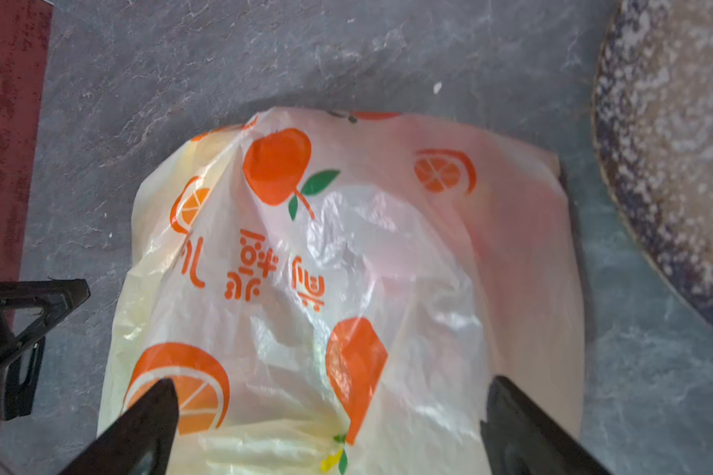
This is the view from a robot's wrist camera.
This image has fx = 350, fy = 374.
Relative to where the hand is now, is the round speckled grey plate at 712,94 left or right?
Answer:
right
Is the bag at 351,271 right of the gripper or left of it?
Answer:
right
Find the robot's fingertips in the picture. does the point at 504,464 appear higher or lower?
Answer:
lower
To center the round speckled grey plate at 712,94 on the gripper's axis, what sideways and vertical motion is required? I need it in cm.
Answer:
right: 19.0 cm, up: 5.6 cm
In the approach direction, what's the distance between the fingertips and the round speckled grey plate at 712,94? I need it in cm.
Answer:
approx. 11.6 cm
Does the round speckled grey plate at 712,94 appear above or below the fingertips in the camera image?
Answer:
above
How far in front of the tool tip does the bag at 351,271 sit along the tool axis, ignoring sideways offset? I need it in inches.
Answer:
approx. 3.1 in
